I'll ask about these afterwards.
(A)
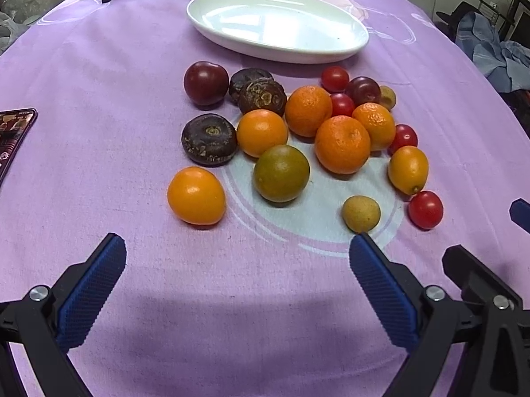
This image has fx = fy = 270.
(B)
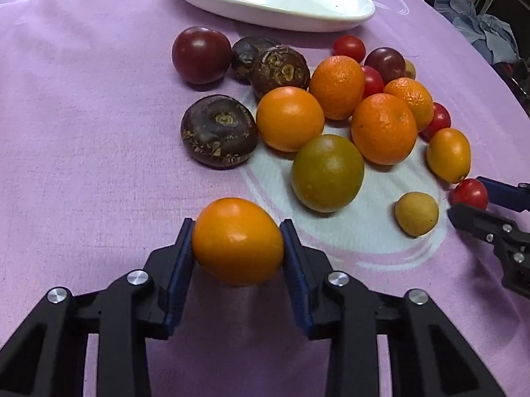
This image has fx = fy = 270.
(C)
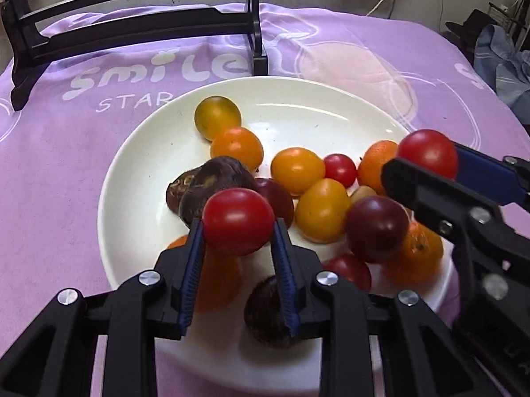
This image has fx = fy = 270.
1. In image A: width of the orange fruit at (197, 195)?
Around 3.6 cm across.
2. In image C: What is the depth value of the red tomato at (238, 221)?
Roughly 10.5 cm.
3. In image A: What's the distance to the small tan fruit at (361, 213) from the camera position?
It's about 16.5 cm away.
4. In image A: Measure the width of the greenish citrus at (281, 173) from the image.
The greenish citrus at (281, 173): about 3.6 cm.
